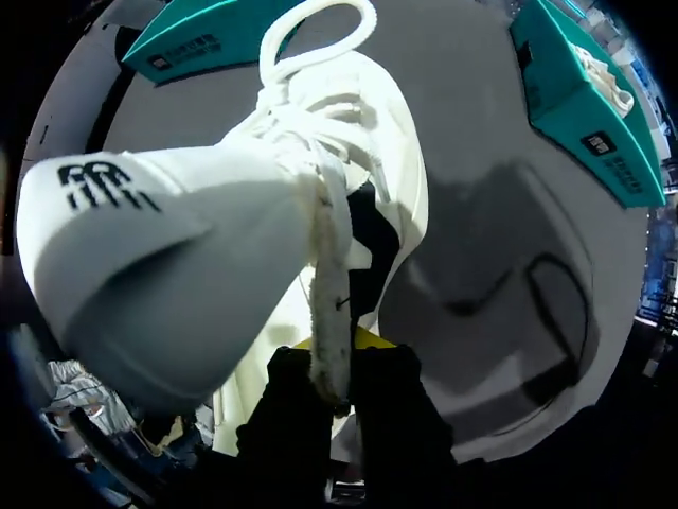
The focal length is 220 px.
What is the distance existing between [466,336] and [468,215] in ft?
0.48

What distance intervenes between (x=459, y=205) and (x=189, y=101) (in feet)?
1.55

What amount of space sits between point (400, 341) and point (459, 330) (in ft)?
0.24

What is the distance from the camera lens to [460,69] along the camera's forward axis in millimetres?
219

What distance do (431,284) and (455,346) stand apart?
0.09m

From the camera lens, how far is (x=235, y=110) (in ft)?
0.86

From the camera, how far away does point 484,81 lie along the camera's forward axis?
0.704 ft

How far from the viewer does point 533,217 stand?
0.703 ft

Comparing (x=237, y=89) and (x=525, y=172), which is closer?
(x=525, y=172)

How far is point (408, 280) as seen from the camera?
239 millimetres

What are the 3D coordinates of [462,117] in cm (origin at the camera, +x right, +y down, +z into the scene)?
(15.1, -16.1, 22.4)

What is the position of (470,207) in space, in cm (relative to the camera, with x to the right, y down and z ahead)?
(14.7, -4.2, 22.7)

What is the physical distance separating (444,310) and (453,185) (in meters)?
0.14

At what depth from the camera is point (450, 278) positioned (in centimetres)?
23.3

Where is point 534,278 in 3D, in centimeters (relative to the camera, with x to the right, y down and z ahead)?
(25.3, 4.6, 21.5)

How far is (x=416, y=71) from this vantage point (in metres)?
0.23

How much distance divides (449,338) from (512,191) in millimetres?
199

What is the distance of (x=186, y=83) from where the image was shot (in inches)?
10.94

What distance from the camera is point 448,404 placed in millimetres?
232

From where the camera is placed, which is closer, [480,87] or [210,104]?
[480,87]
